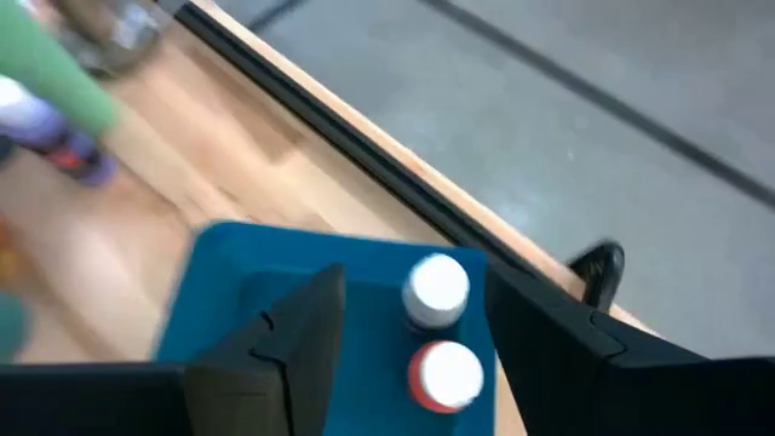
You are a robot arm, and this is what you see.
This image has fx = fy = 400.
**Question:** If you read the photo like a line of English text, does the tray at (x=251, y=260) come after or before the middle?
**Answer:** before

**Question:** Sweeping your eyes across from the right edge, would the tray at (x=251, y=260) be seen after or before the midpoint?
**Answer:** after

